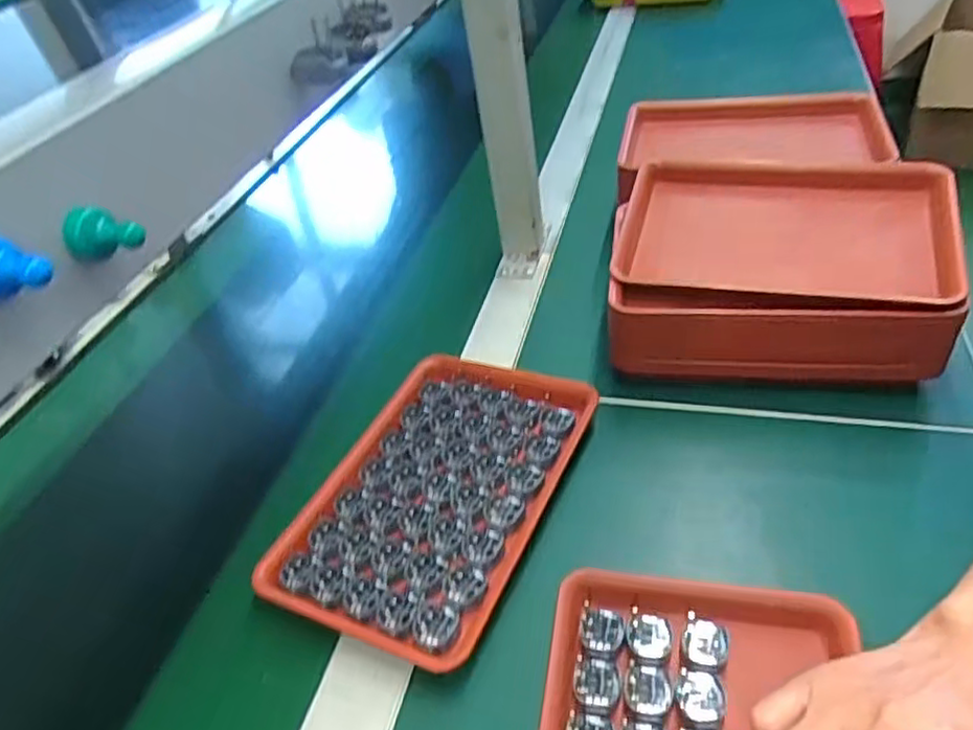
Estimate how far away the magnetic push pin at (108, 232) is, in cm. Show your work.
Edges: (61, 233), (146, 233)
Real span: about 3.0 cm
Apparent span = 146 - 61 = 85 px
Focal length: about 680 px
Depth = focal length * real span / apparent span = 680 * 3.0 / 85 = 24.0 cm
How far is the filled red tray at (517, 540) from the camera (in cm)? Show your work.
Edges: (492, 365), (351, 638)
Real span: about 21.5 cm
Apparent span = sqrt((492 - 351)^2 + (638 - 365)^2) = 307 px
Depth = focal length * real span / apparent span = 680 * 21.5 / 307 = 47.6 cm
